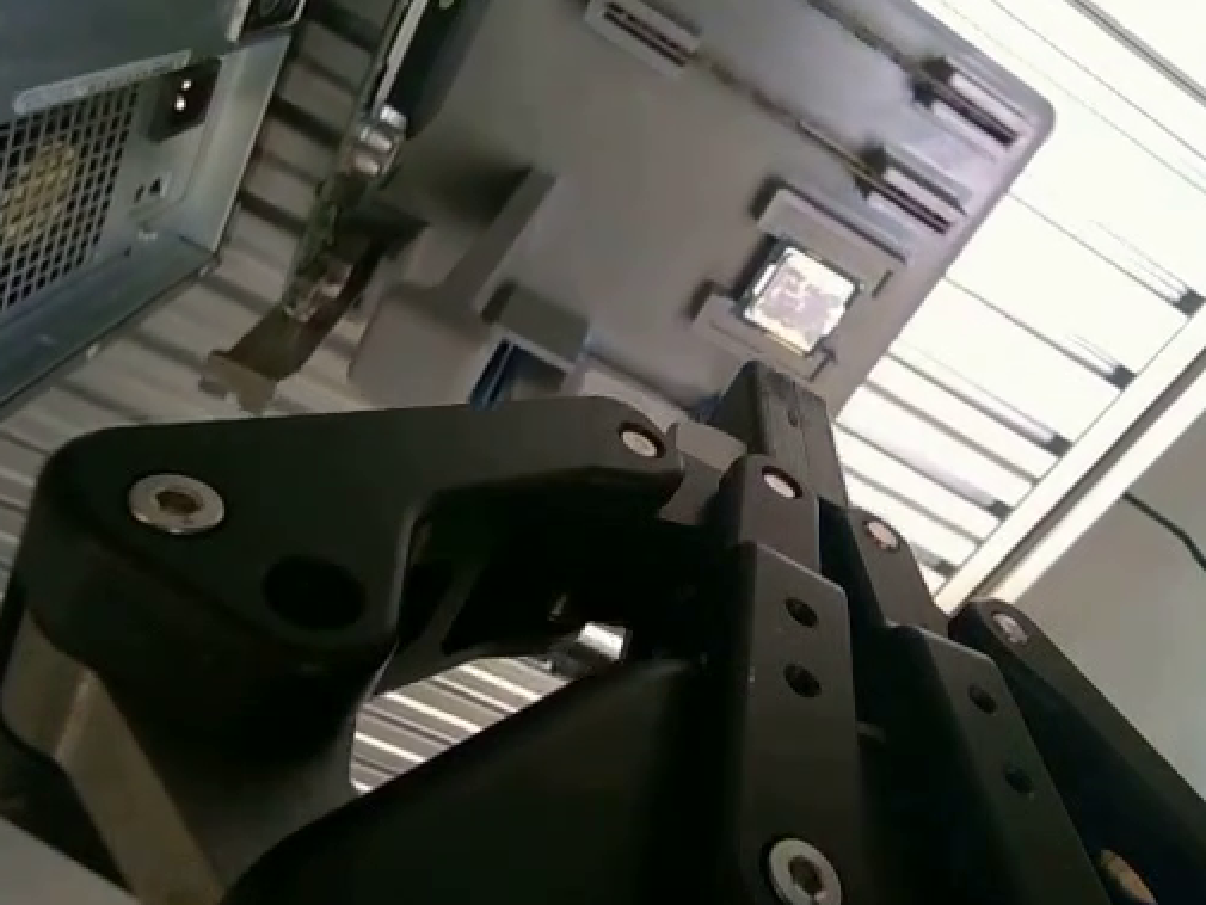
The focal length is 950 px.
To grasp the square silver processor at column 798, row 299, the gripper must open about 0.034 m.
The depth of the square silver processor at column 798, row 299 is 0.352 m.
